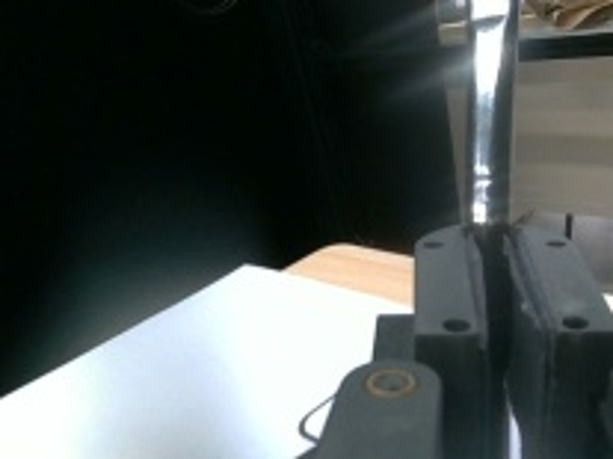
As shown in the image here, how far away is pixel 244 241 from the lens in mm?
1539

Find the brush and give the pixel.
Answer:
[490,66]

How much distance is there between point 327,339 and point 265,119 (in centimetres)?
117.6

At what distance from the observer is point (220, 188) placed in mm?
1502

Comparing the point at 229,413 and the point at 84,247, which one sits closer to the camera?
the point at 229,413

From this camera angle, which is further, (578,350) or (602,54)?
(602,54)

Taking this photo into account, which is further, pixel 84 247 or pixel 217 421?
pixel 84 247

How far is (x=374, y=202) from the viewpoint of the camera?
1.506 metres

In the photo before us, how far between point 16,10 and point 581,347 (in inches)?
51.99

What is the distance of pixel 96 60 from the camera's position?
4.314 ft

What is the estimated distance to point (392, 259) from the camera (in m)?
0.594

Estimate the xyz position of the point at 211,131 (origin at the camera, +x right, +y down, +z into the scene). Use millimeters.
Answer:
(-198, -213, 1481)

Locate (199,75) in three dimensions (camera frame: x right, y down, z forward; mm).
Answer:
(-219, -330, 1459)

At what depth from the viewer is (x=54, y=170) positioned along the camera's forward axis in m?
1.271

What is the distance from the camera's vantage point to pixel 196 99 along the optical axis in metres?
1.456

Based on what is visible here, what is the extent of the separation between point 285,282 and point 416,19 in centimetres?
86.1

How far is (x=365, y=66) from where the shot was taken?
1.373 m

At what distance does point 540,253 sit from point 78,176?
1.294 meters
